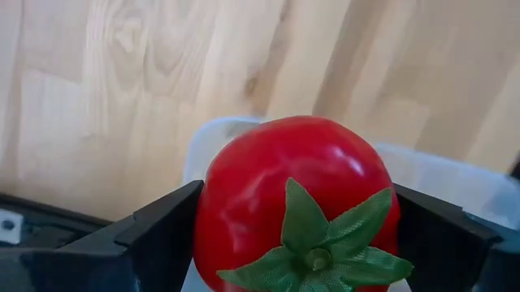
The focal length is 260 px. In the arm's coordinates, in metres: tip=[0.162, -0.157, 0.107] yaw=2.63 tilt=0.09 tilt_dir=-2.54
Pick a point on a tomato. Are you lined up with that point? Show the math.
Tomato: pixel (296, 195)
Where the gripper would land: (286, 194)
Offset right in the image ≈ -0.003 m
Offset up in the image ≈ 0.018 m
Image right, in the arm's axes = (cos(yaw), sin(yaw)) = (cos(2.63), sin(2.63)) = (-0.872, 0.490)
Image up, in the arm's axes = (-sin(yaw), cos(yaw)) = (-0.490, -0.872)
Move = offset right × image right + offset up × image up = -0.003 × (-0.872, 0.490) + 0.018 × (-0.490, -0.872) = (-0.006, -0.017) m
Target = tip + move = (0.162, -0.157) + (-0.006, -0.017) = (0.156, -0.174) m
Length of the move = √((-0.006)² + (-0.017)²) = 0.018 m
Lined up (within 0.02 m)? 0.018 < 0.02, so yes
